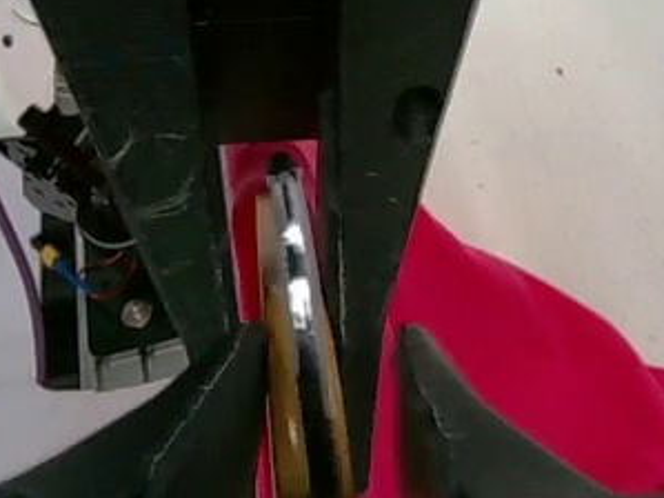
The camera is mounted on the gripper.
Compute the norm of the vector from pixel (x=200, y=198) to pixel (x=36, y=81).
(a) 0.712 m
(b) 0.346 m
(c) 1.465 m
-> (b)
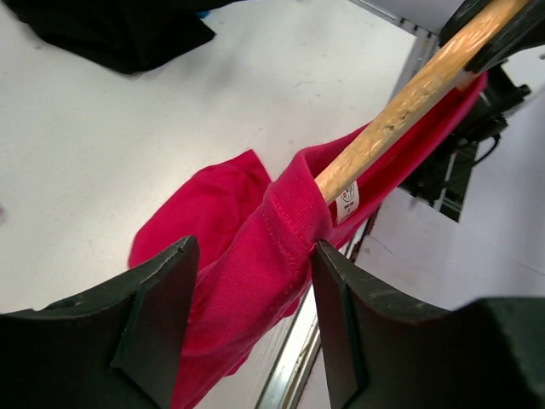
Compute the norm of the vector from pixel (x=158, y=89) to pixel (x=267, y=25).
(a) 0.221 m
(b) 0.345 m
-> (a)
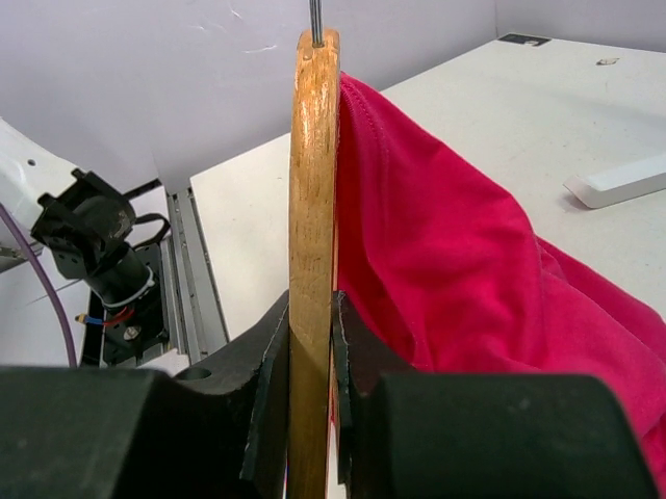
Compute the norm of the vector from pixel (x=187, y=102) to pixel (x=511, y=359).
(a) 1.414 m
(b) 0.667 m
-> (b)
